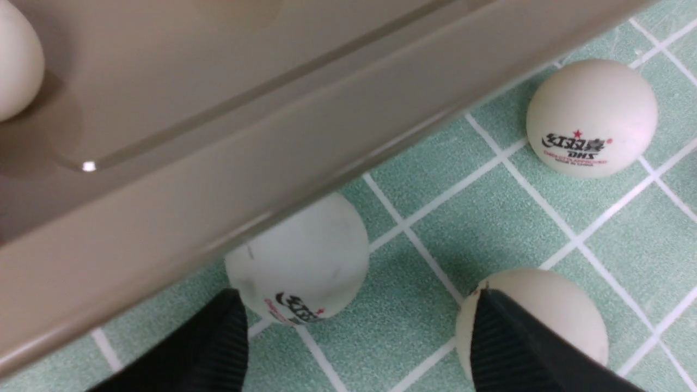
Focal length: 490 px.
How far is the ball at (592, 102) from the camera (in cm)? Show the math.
Actual size ≈ 3.8 cm
Edge pixels: (592, 59), (592, 177)
Size in the image = 177 − 59 = 118 px
Distance = focal length × actual size / size in the image = 490 × 3.8 / 118 = 15.8 cm
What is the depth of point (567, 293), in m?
0.130
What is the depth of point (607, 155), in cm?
15.7
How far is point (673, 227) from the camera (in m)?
0.182
